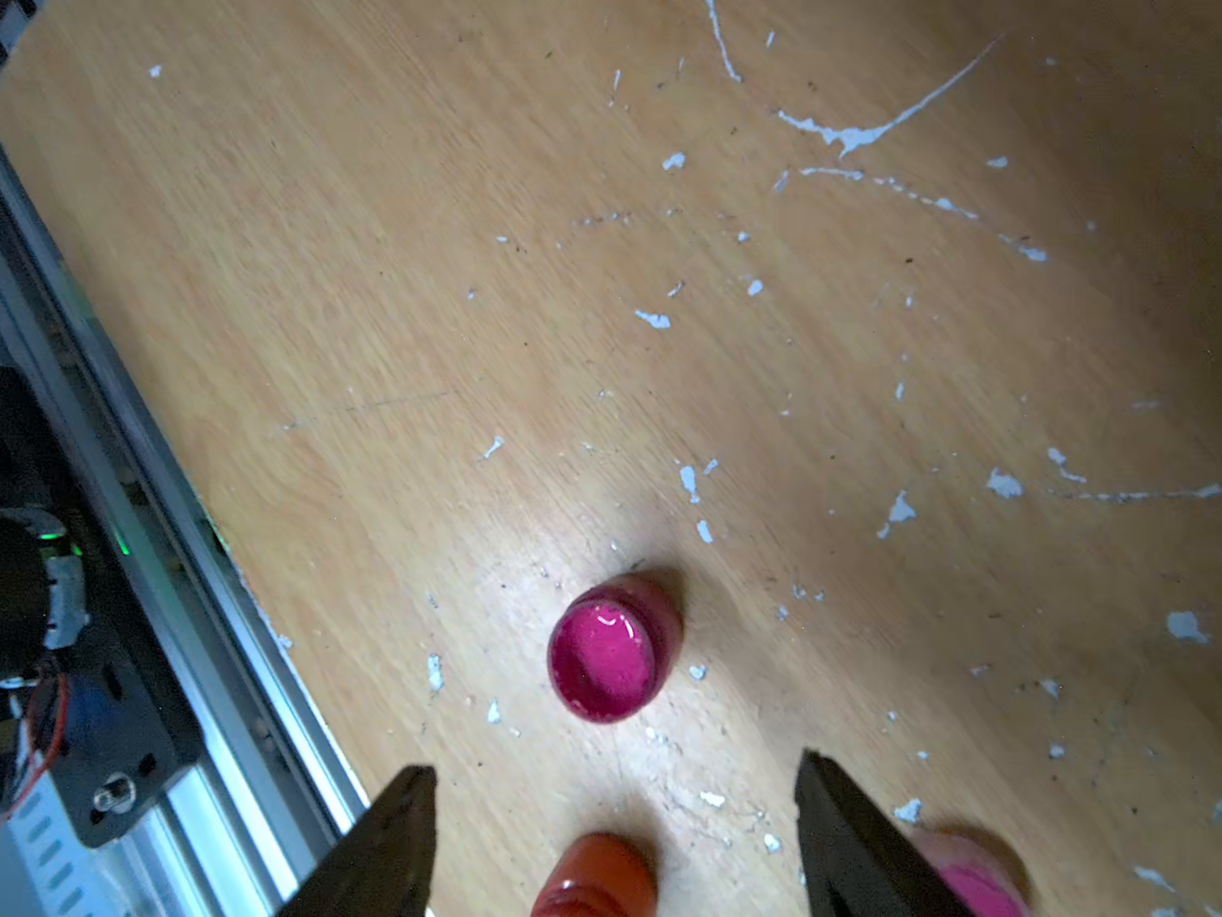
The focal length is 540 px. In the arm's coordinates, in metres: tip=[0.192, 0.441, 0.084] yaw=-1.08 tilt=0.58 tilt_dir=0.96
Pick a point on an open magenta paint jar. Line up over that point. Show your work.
Open magenta paint jar: at (602, 653)
Spot straight below the gripper: (657, 701)
Offset right in the image ≈ -0.014 m
Offset up in the image ≈ 0.011 m
Image right, in the arm's axes = (cos(yaw), sin(yaw)) = (cos(-1.08), sin(-1.08)) = (0.471, -0.882)
Image up, in the arm's axes = (-sin(yaw), cos(yaw)) = (0.882, 0.471)
Move = offset right · image right + offset up · image up = -0.014 · (0.471, -0.882) + 0.011 · (0.882, 0.471) = (0.003, 0.018) m
Goal = tip + move = (0.192, 0.441) + (0.003, 0.018) = (0.195, 0.459) m
Length of the move = √(0.003² + 0.018²) = 0.018 m
Already lined up (within 0.02 m)? 0.018 < 0.02, so yes
